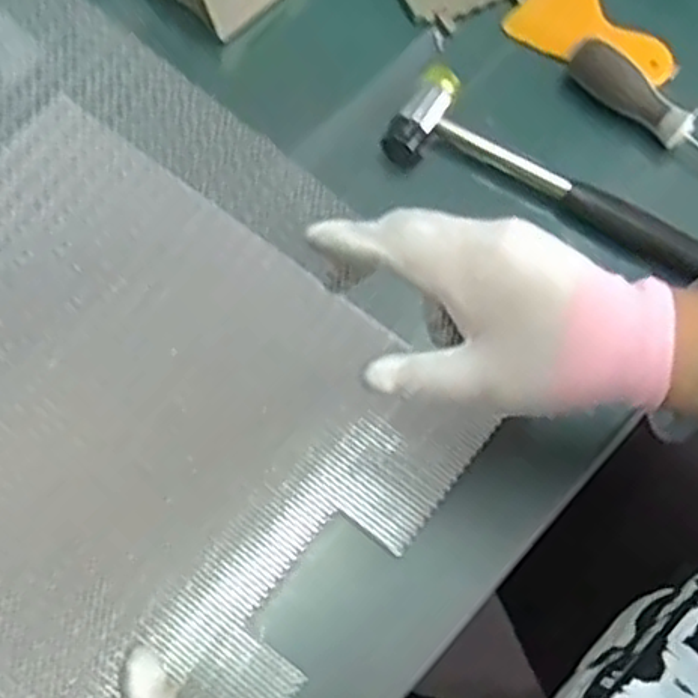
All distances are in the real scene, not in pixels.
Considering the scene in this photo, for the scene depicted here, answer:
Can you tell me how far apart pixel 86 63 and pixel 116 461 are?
189 millimetres

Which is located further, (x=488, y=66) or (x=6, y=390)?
(x=488, y=66)

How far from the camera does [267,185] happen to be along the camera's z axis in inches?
17.79

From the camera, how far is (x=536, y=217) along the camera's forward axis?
576 mm

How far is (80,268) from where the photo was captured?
1.449ft

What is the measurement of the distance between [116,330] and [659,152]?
35.5 centimetres

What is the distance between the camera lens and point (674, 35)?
721 millimetres

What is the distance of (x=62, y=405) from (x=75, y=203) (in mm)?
95

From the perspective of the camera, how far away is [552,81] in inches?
23.56

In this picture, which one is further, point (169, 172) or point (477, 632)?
point (477, 632)

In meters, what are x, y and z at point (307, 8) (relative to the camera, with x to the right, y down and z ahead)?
(-0.028, -0.234, 0.657)

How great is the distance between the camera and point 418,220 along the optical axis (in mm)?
428

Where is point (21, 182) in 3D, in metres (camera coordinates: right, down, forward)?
(-0.151, -0.076, 0.443)

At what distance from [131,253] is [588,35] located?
1.063 ft

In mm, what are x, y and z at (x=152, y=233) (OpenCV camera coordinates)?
(-92, -54, 450)

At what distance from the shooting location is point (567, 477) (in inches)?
20.19

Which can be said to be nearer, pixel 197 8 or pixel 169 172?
pixel 169 172

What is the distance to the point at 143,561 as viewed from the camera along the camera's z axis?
41.8 centimetres

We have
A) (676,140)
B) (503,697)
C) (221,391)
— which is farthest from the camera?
(503,697)

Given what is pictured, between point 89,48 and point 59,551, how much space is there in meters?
0.24

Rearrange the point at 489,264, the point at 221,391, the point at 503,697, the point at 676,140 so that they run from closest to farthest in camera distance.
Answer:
the point at 489,264 → the point at 221,391 → the point at 676,140 → the point at 503,697

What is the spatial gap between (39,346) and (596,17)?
396mm

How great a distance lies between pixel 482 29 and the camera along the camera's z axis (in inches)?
23.95
